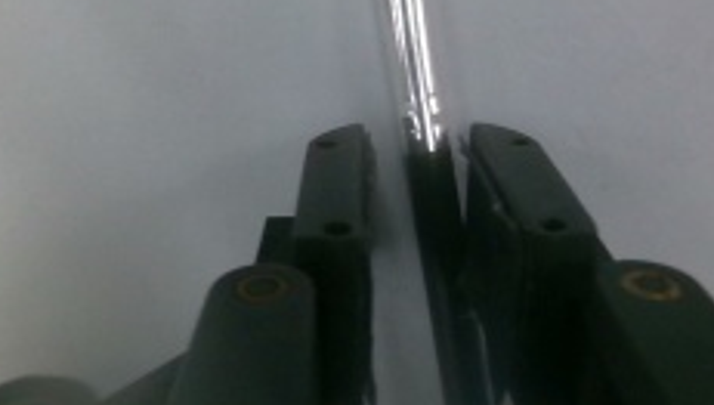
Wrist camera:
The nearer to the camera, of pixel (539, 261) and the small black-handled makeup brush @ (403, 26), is pixel (539, 261).
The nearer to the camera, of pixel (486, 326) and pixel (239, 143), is pixel (486, 326).
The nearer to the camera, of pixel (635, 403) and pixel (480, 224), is pixel (635, 403).
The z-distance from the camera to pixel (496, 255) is eight centimetres.
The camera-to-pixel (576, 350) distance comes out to eight centimetres.
